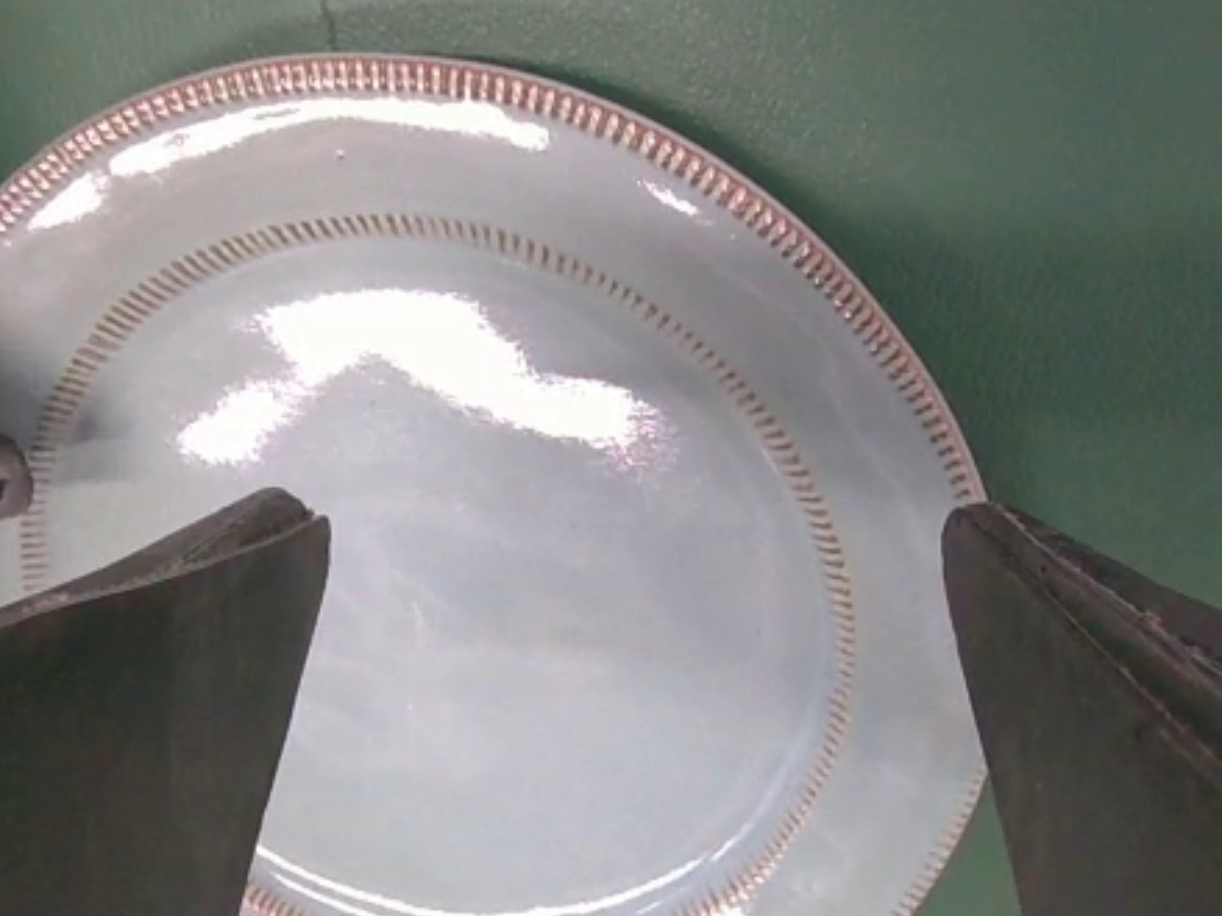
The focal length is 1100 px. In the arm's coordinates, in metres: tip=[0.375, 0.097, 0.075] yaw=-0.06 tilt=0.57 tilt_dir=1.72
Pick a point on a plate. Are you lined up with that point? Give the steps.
Plate: at (630, 767)
Going straight down, the gripper lands at: (674, 395)
Error right in the picture ≈ -0.008 m
Error up in the picture ≈ -0.085 m
Picture right, in the arm's axes = (cos(yaw), sin(yaw)) = (cos(-0.06), sin(-0.06)) = (0.998, -0.060)
Picture up, in the arm's axes = (-sin(yaw), cos(yaw)) = (0.060, 0.998)
Move = error right × picture right + error up × picture up = -0.008 × (0.998, -0.060) + (-0.085) × (0.060, 0.998) = (-0.013, -0.084) m
Goal = tip + move = (0.375, 0.097) + (-0.013, -0.084) = (0.362, 0.013) m
Distance to move = √((-0.013)² + (-0.084)²) = 0.085 m
Lined up (within 0.02 m)? 0.085 ≥ 0.02, so no
